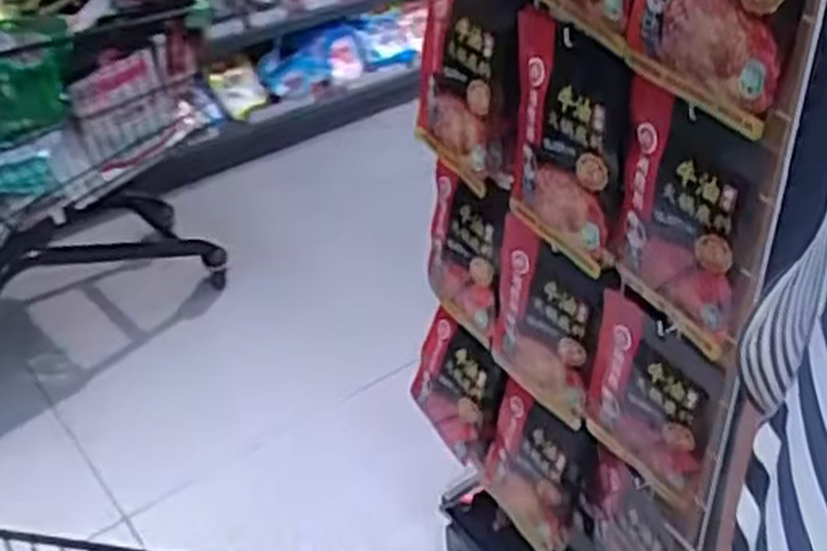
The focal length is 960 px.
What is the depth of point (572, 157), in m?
0.927
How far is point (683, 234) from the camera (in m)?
0.833
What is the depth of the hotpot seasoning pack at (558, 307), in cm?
106.8
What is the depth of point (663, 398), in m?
0.974
